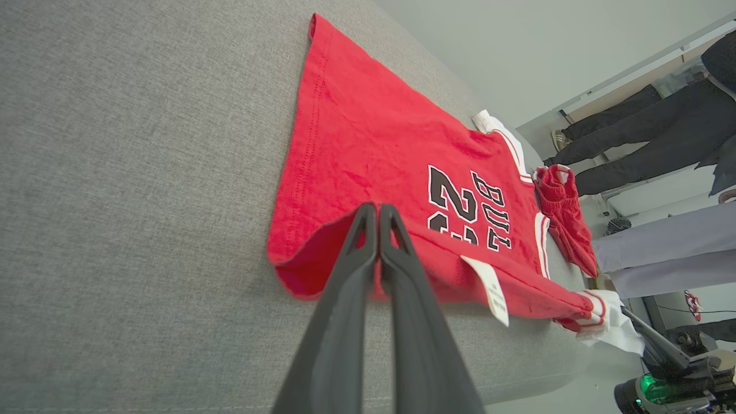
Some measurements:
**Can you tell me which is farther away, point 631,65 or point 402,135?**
Point 631,65.

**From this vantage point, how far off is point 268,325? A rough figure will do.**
0.16 m.

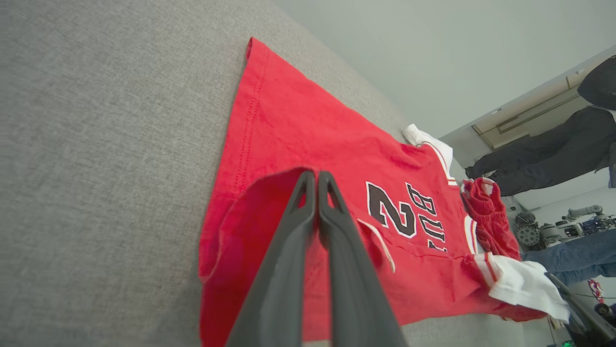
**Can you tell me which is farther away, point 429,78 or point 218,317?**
Point 429,78.

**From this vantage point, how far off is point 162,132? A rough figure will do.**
0.13 m.

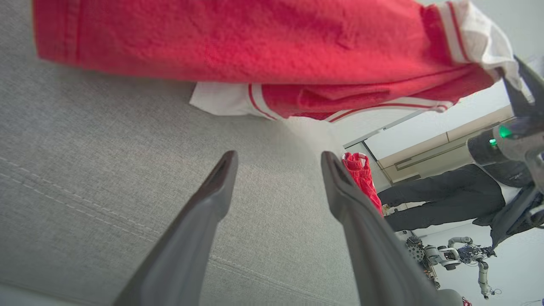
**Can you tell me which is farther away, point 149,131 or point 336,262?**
Point 336,262.

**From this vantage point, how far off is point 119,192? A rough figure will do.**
0.15 m.

